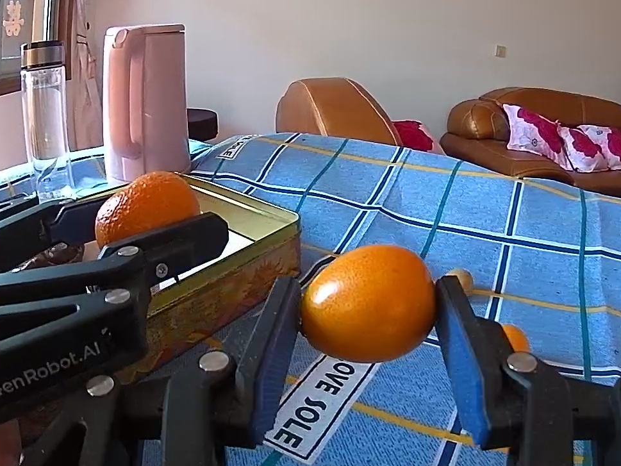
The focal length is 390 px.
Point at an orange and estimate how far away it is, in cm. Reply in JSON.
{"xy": [368, 308], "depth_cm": 9.9}
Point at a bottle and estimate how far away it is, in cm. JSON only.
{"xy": [44, 100], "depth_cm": 36.0}
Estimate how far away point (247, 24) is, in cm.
232.0
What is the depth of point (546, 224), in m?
0.372
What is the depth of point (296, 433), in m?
0.174
